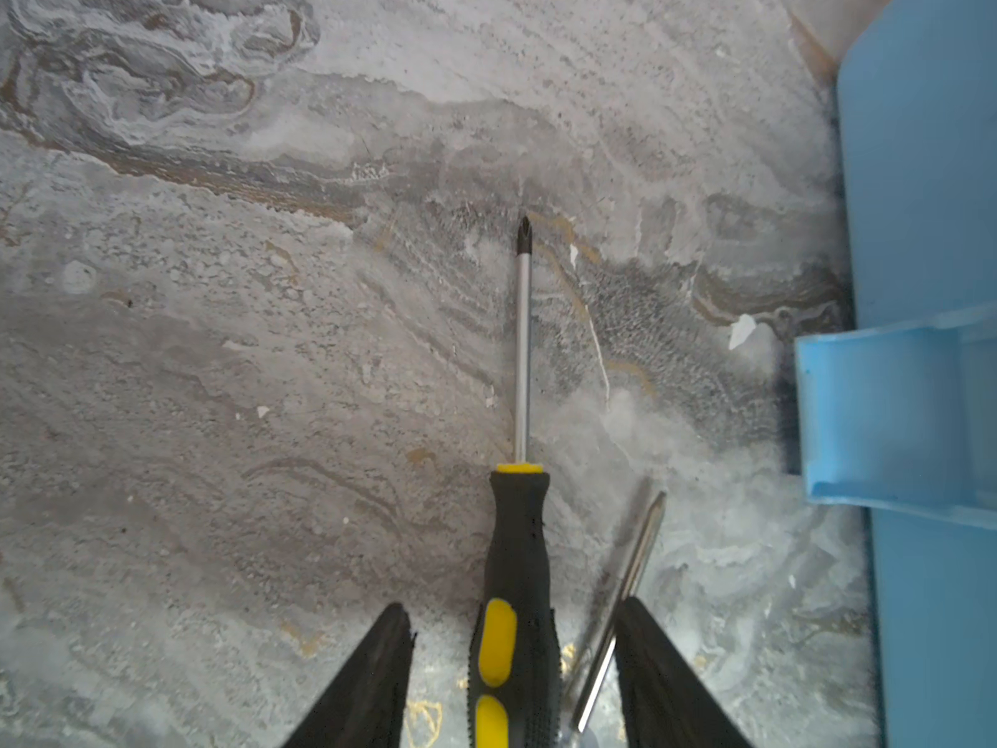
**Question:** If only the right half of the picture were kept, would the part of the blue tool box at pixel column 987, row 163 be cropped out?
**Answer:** no

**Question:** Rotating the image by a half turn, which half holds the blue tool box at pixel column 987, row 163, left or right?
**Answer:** left

